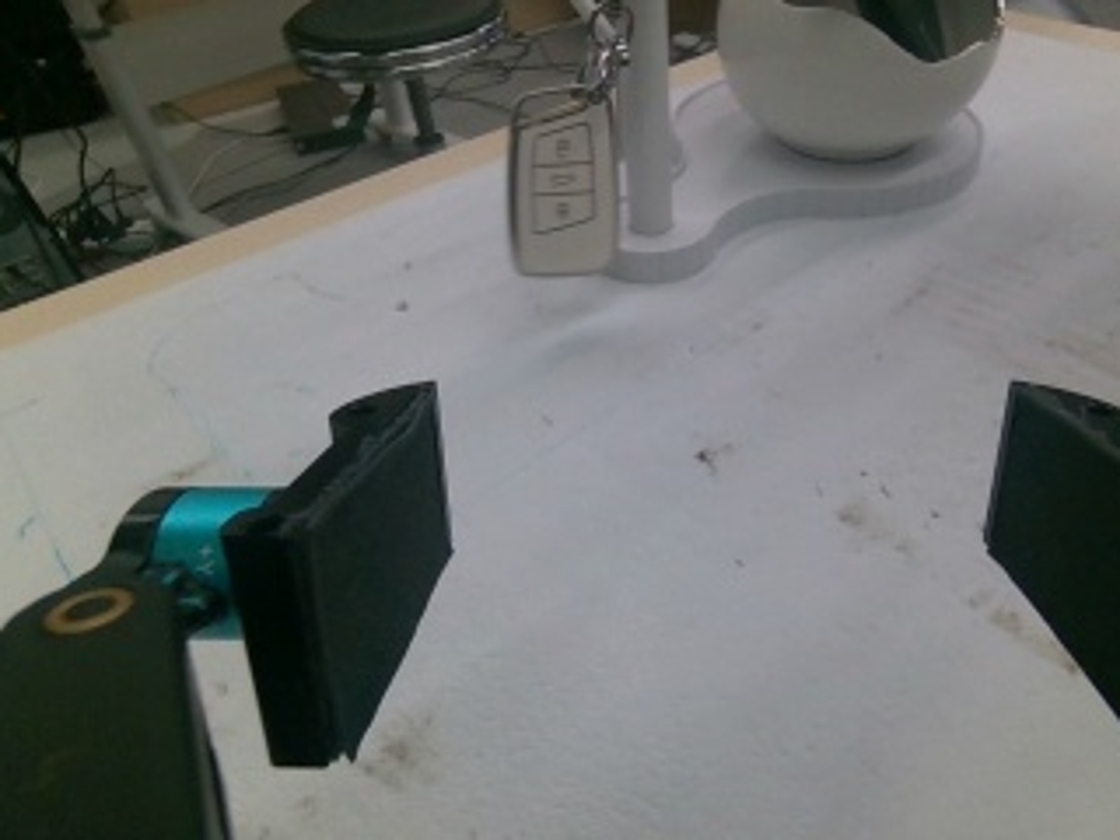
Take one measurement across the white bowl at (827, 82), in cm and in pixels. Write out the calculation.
Actual size ≈ 11.9 cm
Edge pixels: (729, 80), (985, 80)
Apparent size = 985 − 729 = 256 px
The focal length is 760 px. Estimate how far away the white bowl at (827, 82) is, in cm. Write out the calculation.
Distance = focal length × actual size ÷ apparent size = 760 × 11.9 ÷ 256 = 35.3 cm
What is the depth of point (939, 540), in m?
0.227
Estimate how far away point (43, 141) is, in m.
2.048
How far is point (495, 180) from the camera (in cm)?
41.3
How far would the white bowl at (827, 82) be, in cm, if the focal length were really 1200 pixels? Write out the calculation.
Distance = focal length × actual size ÷ apparent size = 1200 × 11.9 ÷ 256 = 55.8 cm
